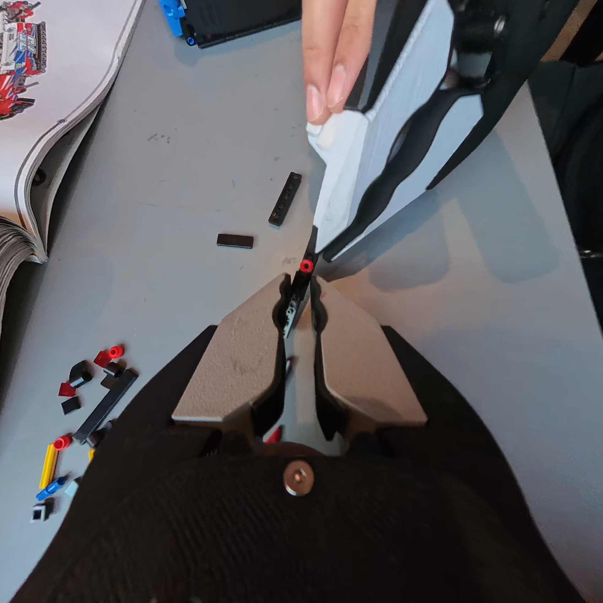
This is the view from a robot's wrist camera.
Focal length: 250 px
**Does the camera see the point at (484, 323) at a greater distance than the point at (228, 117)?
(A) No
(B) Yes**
(A) No

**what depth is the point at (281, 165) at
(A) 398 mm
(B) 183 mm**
(B) 183 mm

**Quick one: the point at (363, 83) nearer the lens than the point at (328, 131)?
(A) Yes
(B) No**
(A) Yes

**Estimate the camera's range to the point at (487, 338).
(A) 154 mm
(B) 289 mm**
(A) 154 mm

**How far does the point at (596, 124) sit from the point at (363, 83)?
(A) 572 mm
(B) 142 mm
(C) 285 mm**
(C) 285 mm

